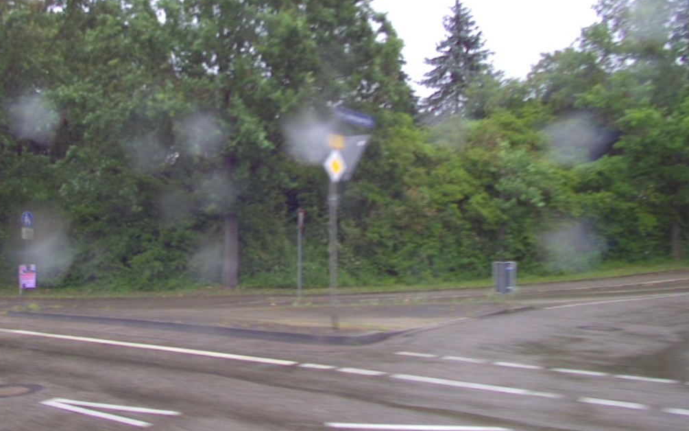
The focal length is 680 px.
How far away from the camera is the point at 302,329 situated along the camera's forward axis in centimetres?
1221

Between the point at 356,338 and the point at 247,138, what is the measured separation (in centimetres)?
1100

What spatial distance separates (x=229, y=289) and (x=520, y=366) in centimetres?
1707

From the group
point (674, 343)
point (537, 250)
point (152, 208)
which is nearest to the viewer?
point (674, 343)

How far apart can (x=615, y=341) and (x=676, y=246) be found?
83.3 feet

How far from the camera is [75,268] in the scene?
2678cm

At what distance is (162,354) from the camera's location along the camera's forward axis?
10.1 meters

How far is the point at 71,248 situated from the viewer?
28020mm

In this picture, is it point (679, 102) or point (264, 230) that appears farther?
point (679, 102)

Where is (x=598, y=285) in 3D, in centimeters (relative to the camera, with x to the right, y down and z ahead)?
(940, 260, 2823)

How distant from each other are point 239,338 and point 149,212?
17496 millimetres

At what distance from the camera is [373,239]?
89.0ft

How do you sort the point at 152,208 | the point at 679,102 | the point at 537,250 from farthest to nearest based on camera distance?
the point at 679,102
the point at 537,250
the point at 152,208

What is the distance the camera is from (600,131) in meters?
38.3

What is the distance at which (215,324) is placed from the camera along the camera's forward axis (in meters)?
12.8

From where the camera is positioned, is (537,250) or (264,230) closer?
(264,230)

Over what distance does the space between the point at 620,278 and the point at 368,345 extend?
2159 centimetres

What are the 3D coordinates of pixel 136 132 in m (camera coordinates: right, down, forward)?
(-7.32, -2.91, 23.53)

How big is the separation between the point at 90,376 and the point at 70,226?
19.8 ft

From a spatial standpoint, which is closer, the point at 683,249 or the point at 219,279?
the point at 219,279

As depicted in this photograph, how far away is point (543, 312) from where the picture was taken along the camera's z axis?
56.9 ft

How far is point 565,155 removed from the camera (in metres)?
35.7

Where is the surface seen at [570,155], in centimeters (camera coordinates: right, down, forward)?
(1061, -277, 3596)
